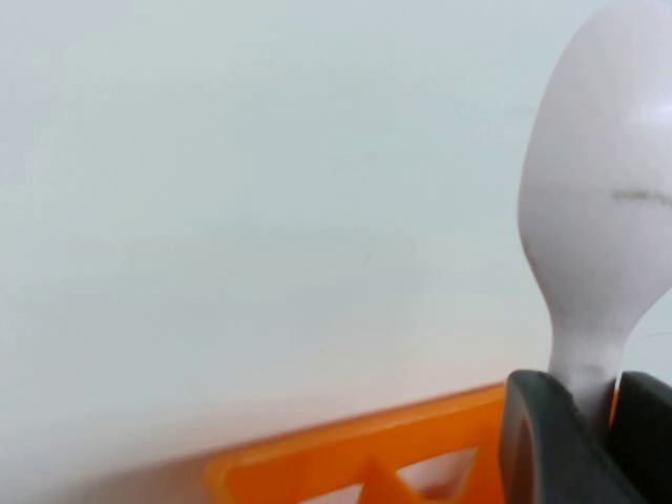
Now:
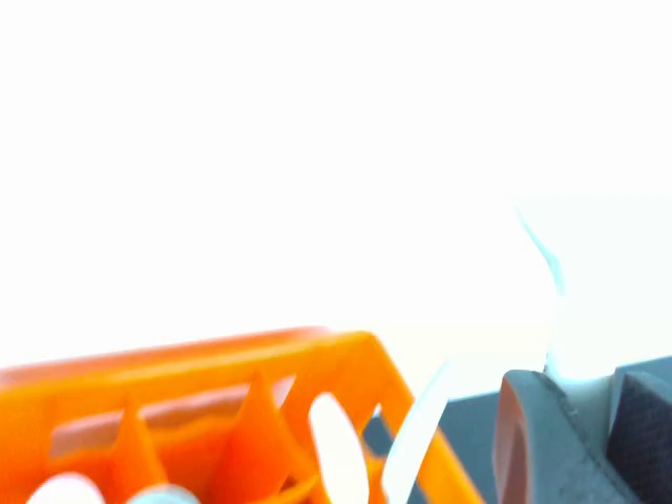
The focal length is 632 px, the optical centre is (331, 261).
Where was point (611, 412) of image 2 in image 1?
on the gripper
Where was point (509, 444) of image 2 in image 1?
on the gripper
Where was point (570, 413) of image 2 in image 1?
on the gripper
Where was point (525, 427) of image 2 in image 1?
on the gripper
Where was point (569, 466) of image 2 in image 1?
on the gripper
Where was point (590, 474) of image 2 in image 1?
on the gripper
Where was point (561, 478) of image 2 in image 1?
on the gripper
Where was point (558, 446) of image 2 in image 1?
on the gripper
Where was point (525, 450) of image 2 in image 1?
on the gripper
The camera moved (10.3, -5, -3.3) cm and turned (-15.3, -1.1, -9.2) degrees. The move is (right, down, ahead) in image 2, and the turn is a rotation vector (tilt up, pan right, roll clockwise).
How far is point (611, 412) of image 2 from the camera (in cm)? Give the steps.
Same point in image 1: it moves with the camera, so can't triangulate
Depth by eye ≈ 11.1 cm
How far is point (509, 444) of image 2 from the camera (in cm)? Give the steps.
Same point in image 1: it moves with the camera, so can't triangulate
Depth by eye ≈ 10.5 cm
